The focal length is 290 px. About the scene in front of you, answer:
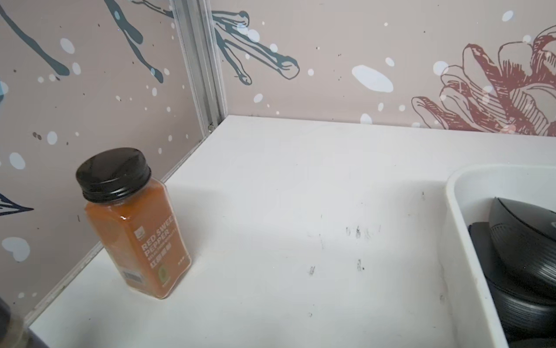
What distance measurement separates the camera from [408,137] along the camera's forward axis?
406 millimetres

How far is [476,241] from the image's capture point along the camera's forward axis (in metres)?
0.21

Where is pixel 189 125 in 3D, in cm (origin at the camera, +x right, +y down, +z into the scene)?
(-15.4, -7.6, 51.5)

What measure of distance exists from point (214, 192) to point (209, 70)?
0.25m

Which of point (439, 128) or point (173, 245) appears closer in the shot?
point (173, 245)

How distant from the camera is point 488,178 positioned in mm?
226

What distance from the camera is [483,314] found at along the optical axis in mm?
137

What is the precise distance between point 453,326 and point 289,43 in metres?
0.41

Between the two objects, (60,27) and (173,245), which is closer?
(173,245)

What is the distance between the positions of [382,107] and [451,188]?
0.28m

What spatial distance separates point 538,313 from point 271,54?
438 millimetres

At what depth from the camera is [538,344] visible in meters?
0.14

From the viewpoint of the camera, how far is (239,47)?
49.5 cm

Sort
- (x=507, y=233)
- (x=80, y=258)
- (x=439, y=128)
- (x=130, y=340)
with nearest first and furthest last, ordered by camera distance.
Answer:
1. (x=507, y=233)
2. (x=130, y=340)
3. (x=80, y=258)
4. (x=439, y=128)

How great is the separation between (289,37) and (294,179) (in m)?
0.23

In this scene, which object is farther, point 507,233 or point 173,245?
point 173,245

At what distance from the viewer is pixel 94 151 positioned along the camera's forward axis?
34.4 cm

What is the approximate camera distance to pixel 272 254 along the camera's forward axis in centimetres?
26.1

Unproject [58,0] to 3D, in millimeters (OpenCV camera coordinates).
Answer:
(-213, -156, 297)

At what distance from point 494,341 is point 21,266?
0.38 m

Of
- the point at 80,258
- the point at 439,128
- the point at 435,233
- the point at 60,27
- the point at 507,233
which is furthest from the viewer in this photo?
the point at 439,128

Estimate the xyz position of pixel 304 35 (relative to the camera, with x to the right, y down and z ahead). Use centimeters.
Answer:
(4.0, -19.2, 45.8)

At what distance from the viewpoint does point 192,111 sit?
0.52m
